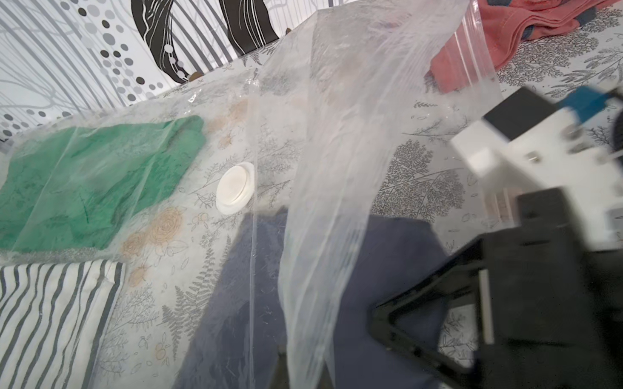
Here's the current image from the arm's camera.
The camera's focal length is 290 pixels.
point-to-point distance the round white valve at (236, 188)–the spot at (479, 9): 33 cm.
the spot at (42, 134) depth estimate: 44 cm.
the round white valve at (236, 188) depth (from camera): 32 cm.
